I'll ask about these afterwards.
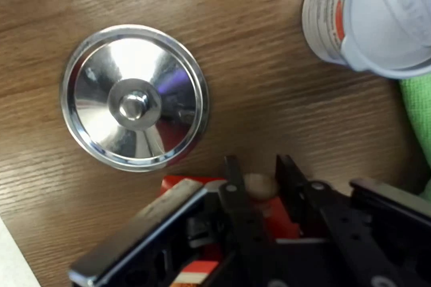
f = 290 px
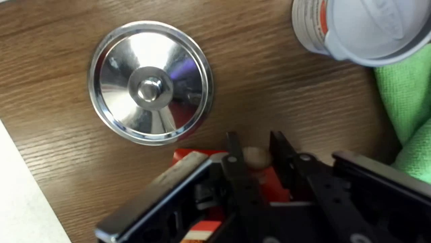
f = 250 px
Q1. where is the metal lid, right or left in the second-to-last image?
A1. left

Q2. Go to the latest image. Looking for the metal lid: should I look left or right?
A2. left

